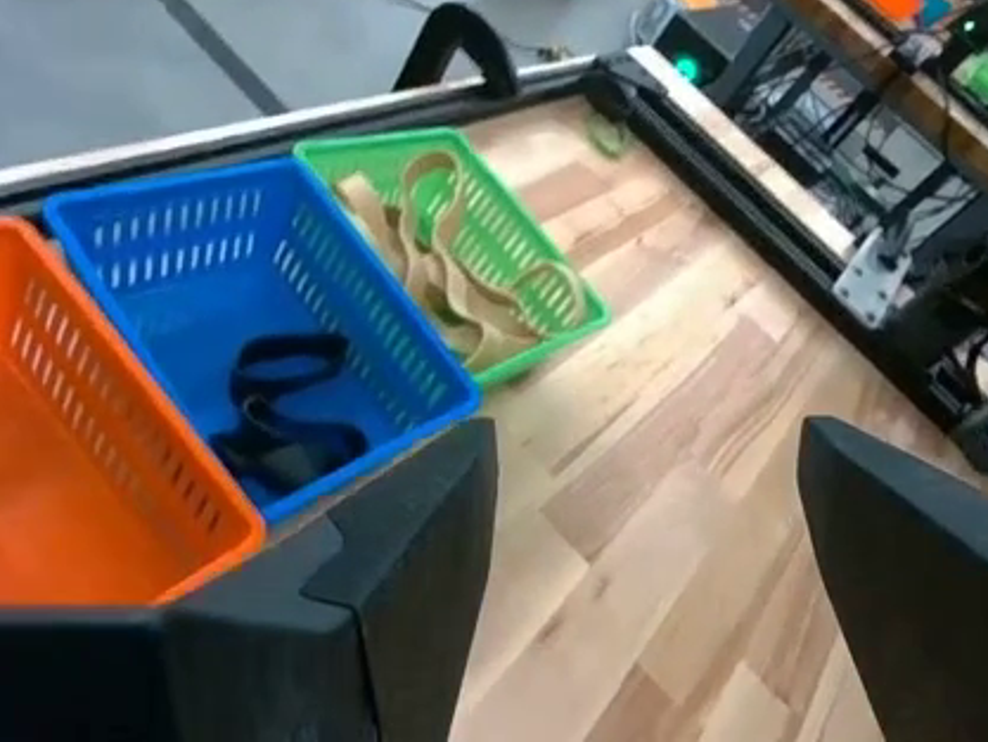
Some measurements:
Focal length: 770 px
With the gripper held still, toward which side of the image should the green basket seen at (501, 240) be moved to come in line with it?
Options: right | left
-> right
The blue basket seen at (221, 257) stays put; if you carried the green basket seen at (501, 240) there, would you move it right or left across the image?
Options: right | left
-> left
Would a robot that picked up the orange basket seen at (31, 491) and carried it to the green basket seen at (501, 240) need to move it farther from the camera or closer to the camera?
Options: closer | farther
-> farther
Is the blue basket seen at (221, 257) sitting left or right of the orange basket seen at (31, 491) in the photo?
Options: left | right
-> right
With respect to the picture, does the orange basket seen at (31, 491) head down or up to reach the blue basket seen at (221, 257)?
Options: up | down
-> up
Which direction in the image, down or up, should the green basket seen at (501, 240) be moved toward the orange basket seen at (31, 491)?
Options: up | down
-> down
